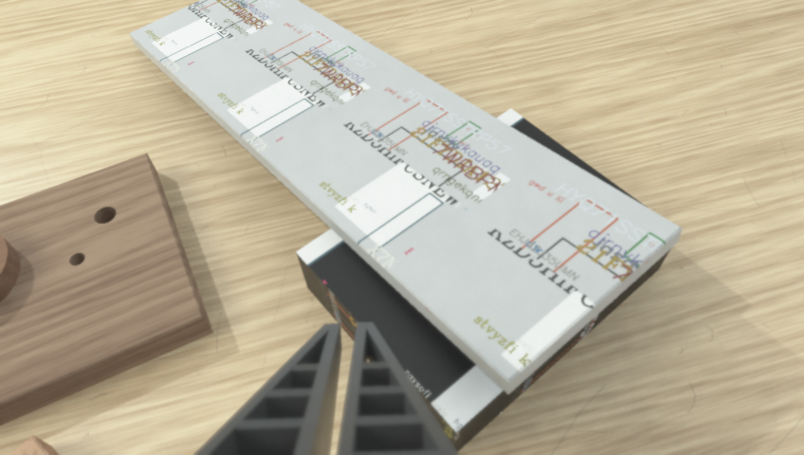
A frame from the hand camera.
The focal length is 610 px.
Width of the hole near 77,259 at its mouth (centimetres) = 0.4
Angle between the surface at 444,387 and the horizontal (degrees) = 0
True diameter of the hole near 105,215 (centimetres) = 0.6
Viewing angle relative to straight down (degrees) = 35
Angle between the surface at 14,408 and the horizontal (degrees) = 90
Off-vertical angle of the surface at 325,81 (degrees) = 82
